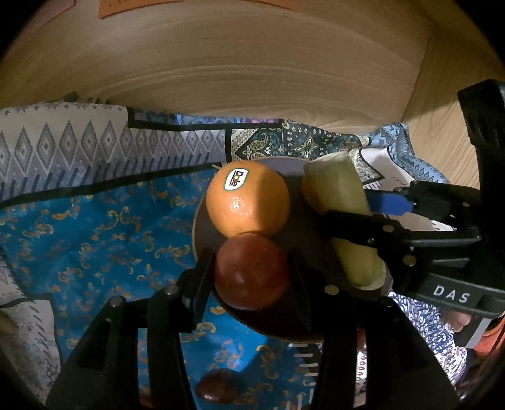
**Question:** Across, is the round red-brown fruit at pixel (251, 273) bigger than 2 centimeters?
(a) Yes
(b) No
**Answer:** a

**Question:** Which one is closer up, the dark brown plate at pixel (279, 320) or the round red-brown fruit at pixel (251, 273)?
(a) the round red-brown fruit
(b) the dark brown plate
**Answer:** a

